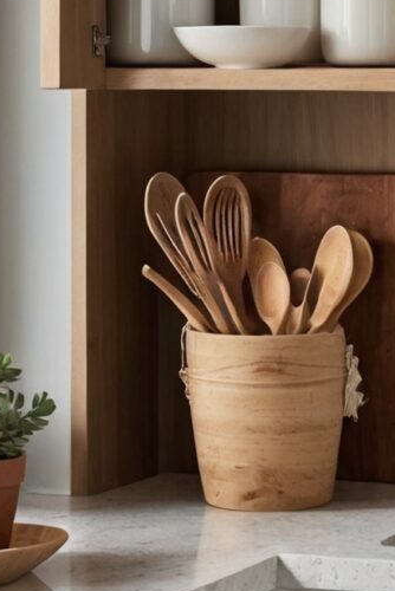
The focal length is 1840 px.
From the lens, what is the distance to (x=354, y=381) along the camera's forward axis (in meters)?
2.61

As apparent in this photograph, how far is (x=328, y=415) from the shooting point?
2492 mm

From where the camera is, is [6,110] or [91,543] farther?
[6,110]

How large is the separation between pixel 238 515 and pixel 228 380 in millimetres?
181

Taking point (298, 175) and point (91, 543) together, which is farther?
point (298, 175)

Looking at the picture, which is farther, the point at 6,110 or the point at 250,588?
the point at 6,110

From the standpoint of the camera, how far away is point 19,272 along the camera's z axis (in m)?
2.69

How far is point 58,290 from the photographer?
105 inches

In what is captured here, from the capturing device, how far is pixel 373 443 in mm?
2695

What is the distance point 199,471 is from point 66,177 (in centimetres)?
47

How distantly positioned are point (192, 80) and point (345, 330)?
0.47 meters

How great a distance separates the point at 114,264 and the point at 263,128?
0.33 meters

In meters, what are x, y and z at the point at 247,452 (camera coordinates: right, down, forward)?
(0.07, 0.21, 2.48)

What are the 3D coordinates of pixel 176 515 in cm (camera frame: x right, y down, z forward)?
(-3, 29, 247)

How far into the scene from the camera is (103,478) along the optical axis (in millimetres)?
2663

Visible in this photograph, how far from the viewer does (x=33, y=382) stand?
2681 mm

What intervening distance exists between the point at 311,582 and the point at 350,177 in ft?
2.47

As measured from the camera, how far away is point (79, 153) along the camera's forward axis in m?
2.60

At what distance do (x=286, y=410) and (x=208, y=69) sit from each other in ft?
1.55

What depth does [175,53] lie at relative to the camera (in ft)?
8.39

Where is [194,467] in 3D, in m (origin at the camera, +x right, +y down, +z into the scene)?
(0.00, 0.27, 2.84)
